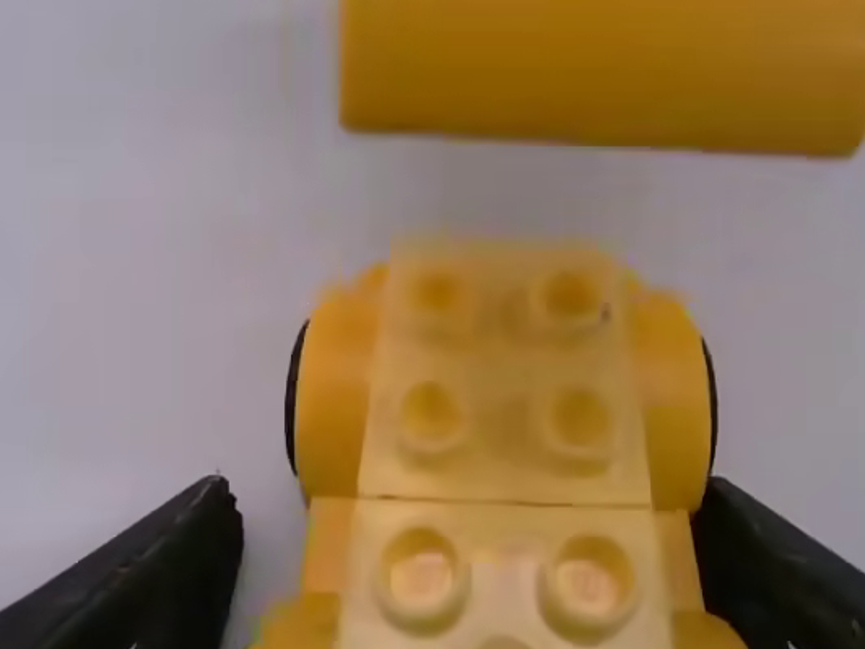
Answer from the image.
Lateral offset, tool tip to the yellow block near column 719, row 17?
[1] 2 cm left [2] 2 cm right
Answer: 2
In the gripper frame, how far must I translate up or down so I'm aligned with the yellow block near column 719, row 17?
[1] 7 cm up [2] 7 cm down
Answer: 1
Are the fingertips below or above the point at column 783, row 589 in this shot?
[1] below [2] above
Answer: 2
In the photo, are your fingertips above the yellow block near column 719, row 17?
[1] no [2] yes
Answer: 1
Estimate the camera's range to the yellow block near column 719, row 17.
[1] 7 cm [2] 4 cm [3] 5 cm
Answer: 3
